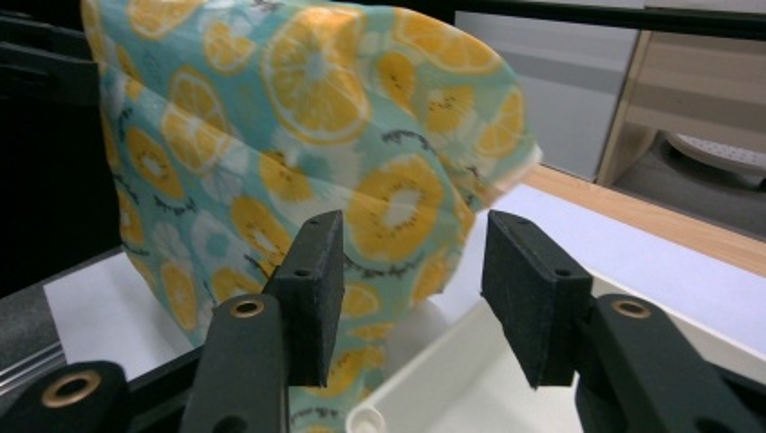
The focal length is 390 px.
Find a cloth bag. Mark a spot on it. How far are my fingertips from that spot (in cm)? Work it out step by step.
Where the fingertips would meet: pixel (413, 239), depth ≈ 11.2 cm
Cloth bag: pixel (297, 109), depth ≈ 17.1 cm
Forward = object depth - fingertip depth = 17.1 - 11.2 = 5.9 cm
Right of the fingertips ≈ -4.6 cm
Down from the fingertips ≈ -5.3 cm
Distance = √(forward² + right² + down²) = √(5.9² + (-4.6)² + (-5.3)²) = 9.2 cm
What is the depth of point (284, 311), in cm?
7.3
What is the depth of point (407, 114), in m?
0.177
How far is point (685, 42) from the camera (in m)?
1.132
